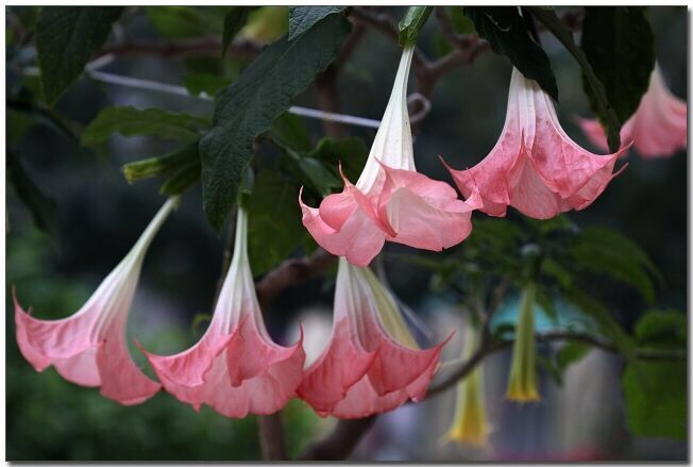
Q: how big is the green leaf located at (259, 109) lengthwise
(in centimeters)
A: 22 centimetres
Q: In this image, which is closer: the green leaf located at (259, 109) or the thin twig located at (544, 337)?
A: the green leaf
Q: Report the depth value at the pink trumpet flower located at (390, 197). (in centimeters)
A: 123 centimetres
